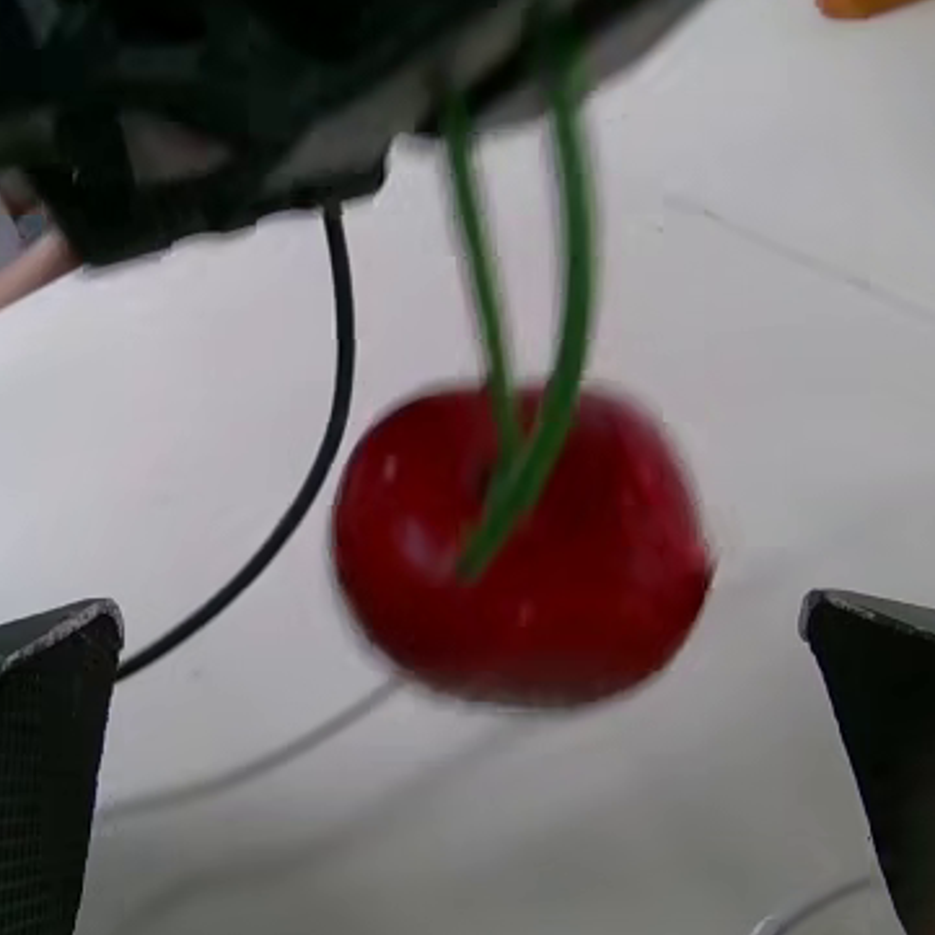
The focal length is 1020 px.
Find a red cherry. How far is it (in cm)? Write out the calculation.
Location: (589, 599)
Opposite edges: (335, 547), (705, 547)
Apparent span = 705 − 335 = 370 px
Real span ≈ 2.9 cm
Distance from the camera = focal length × real span / apparent span = 1020 × 2.9 / 370 = 8.0 cm
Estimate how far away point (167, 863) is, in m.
0.301
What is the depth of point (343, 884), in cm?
27.7
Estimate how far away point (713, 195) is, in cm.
45.1
